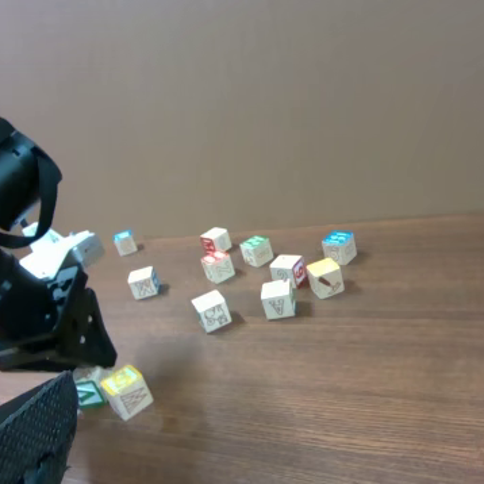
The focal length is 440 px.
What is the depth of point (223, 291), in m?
0.541
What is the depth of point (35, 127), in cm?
74.6
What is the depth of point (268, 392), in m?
0.365
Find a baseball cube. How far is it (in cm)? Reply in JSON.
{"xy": [123, 384], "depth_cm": 36.9}
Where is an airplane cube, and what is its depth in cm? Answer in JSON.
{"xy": [288, 265], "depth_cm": 50.1}
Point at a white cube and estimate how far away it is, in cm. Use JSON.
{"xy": [210, 306], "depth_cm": 45.6}
